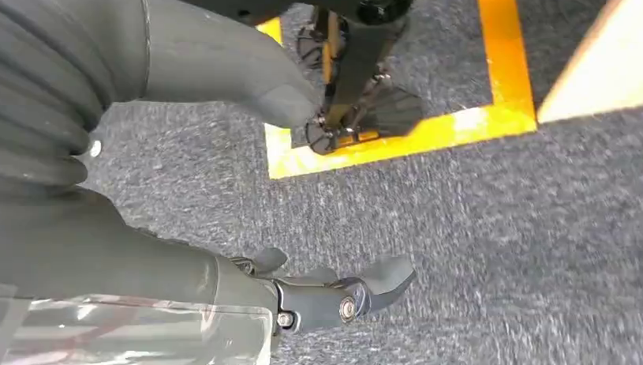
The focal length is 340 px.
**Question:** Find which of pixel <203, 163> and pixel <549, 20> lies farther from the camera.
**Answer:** pixel <203, 163>

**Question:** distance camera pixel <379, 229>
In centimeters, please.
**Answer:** 69.9

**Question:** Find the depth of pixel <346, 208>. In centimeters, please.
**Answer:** 73.0

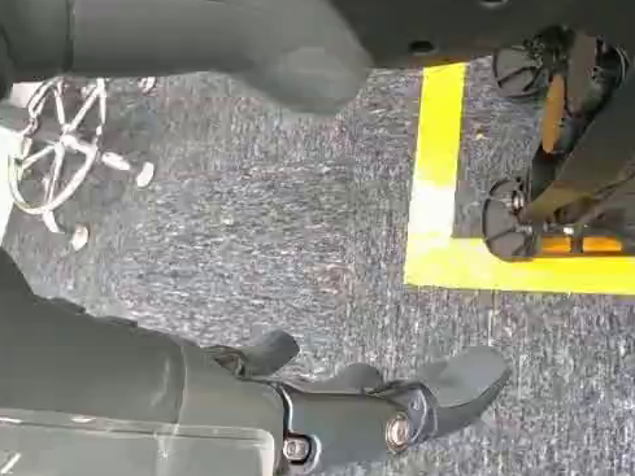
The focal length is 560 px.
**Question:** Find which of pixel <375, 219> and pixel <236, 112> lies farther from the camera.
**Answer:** pixel <236, 112>

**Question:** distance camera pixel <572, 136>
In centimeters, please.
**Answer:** 37.8

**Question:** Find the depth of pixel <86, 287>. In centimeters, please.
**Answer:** 117.5

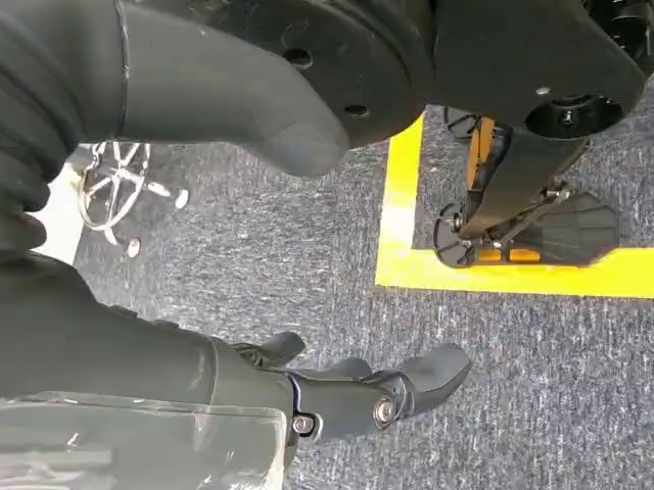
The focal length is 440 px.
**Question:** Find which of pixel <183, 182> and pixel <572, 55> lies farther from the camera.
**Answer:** pixel <183, 182>

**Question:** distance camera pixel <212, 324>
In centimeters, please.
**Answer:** 99.0

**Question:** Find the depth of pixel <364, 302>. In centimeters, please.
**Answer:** 76.7

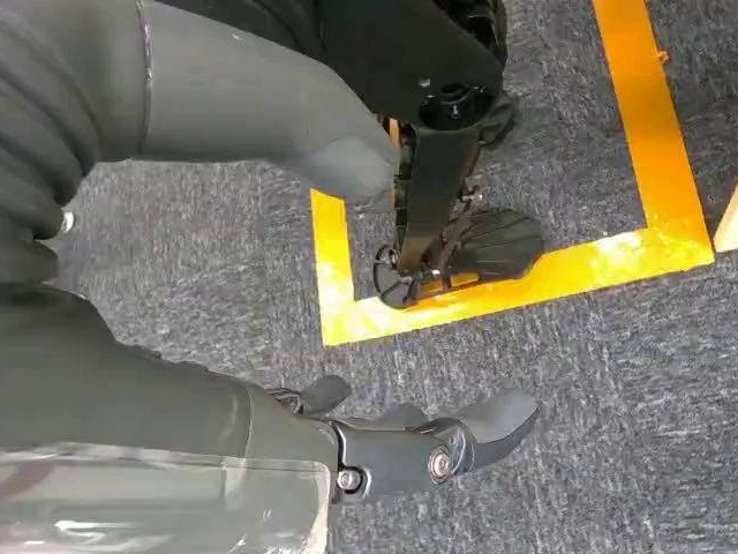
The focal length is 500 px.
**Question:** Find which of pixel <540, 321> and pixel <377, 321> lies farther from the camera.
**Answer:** pixel <377, 321>

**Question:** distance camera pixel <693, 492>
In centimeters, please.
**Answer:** 53.3

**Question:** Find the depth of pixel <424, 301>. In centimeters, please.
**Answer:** 73.3

